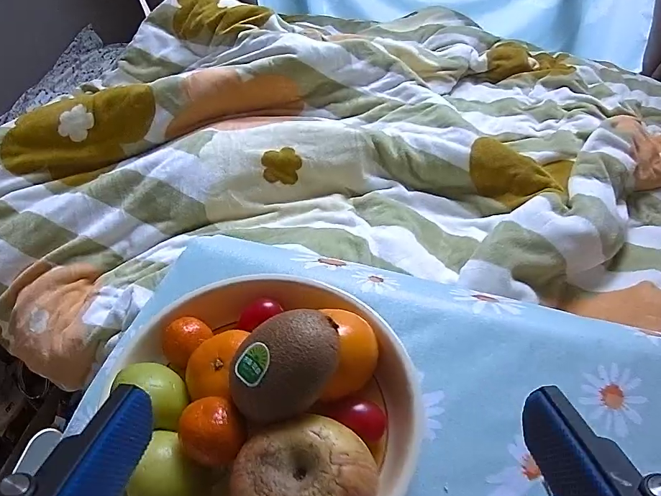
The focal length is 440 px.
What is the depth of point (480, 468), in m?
0.238
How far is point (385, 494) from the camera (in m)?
0.209
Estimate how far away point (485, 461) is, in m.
0.240
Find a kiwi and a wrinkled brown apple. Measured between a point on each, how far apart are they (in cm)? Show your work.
Kiwi: pixel (287, 360), depth: about 20.3 cm
Wrinkled brown apple: pixel (303, 480), depth: about 18.5 cm
Difference across the image: about 5.4 cm
Depth difference = 20.3 - 18.5 = 1.8 cm
Distance = sqrt(difference across the image^2 + depth difference^2) = sqrt(5.4^2 + 1.8^2) = 5.7 cm
